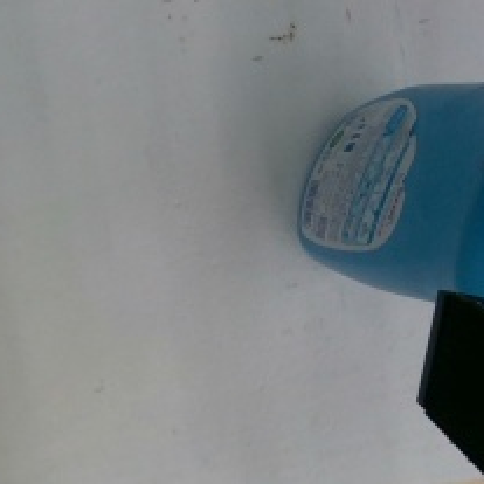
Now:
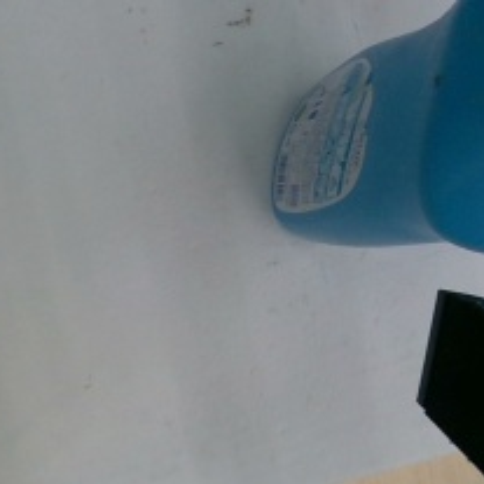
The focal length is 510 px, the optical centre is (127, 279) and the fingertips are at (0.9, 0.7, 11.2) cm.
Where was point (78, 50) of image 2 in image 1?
[114, 54]
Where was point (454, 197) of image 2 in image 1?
out of view
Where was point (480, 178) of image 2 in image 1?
out of view
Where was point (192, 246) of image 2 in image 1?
[213, 262]
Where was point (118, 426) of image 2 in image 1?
[124, 430]
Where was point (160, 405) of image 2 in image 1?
[167, 414]
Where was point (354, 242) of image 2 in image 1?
[380, 286]
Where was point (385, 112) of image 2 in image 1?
[427, 175]
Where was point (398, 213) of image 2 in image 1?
[429, 281]
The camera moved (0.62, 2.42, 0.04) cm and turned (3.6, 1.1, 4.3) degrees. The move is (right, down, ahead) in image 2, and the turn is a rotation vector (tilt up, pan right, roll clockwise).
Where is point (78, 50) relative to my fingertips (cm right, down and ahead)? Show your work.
Same point in image 1: (114, 54)
Lens distortion: small
With the camera's turn undone = (114, 54) rotated by (-3.6, -1.1, -4.3) degrees = (89, 93)
Disparity in y = 93 - 50 = 43 px
Pixels from centre = 93 - 279 = -186 px
Depth = (focal length * move down - pixels from centre * move ahead) / disparity = (510 * 2.42 - (-186) * 0.04) / 43 = (1234.2 - (-7.44)) / 43 = 1241.64 / 43 = 28.9 cm
Right of the camera: about -2.8 cm
Down from the camera: about -13.1 cm
From the fingertips = (right, down, depth) - fingertips = (-2.8, -13.1, 28.9) - (0.9, 0.7, 11.2) = (-3.7, -13.8, 17.7) cm
Between the fingers? no
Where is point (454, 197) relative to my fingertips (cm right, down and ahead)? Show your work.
Same point in image 1: out of view, so can't triangulate
Estimated depth: about 13.1 cm
Right of the camera = (x - centre x) * depth / focal length = (454 - 127) * 13.1 / 510 = 8.4 cm
Down from the camera = (y - centre y) * depth / focal length = (197 - 279) * 13.1 / 510 = -2.1 cm
From the fingertips = (right, down, depth) - fingertips = (8.4, -2.1, 13.1) - (0.9, 0.7, 11.2) = (7.5, -2.8, 1.9) cm
Between the fingers? no
